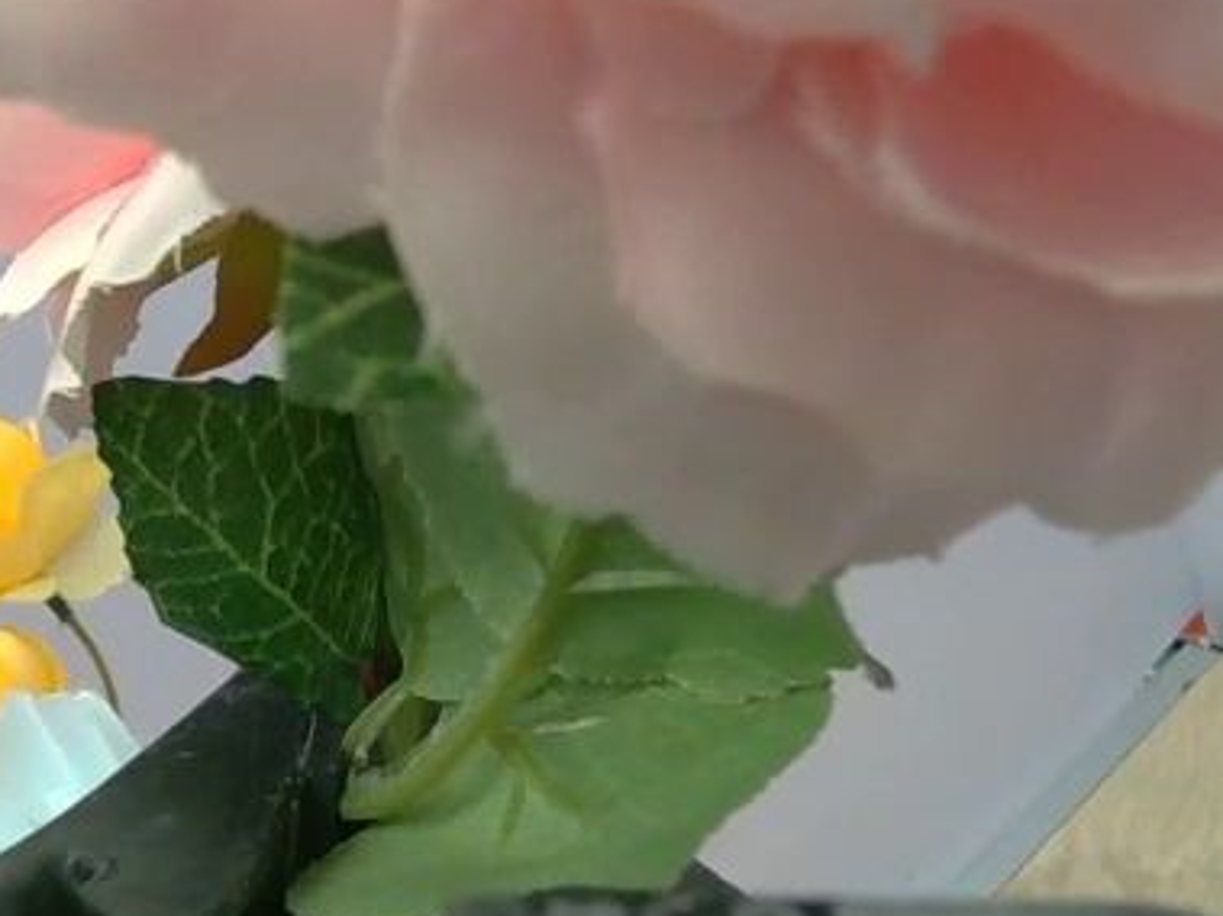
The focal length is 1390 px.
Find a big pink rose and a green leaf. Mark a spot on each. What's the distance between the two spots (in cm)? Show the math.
Big pink rose: at (943, 1), depth ≈ 5.3 cm
Green leaf: at (240, 485), depth ≈ 9.6 cm
Difference across the image ≈ 4.1 cm
Depth difference = 9.6 - 5.3 = 4.3 cm
Straight-line distance = √(difference across the image² + depth difference²) = √(4.1² + 4.3²) = 5.9 cm
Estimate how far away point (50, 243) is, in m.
0.093
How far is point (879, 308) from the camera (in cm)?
5.7
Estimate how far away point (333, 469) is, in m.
0.097
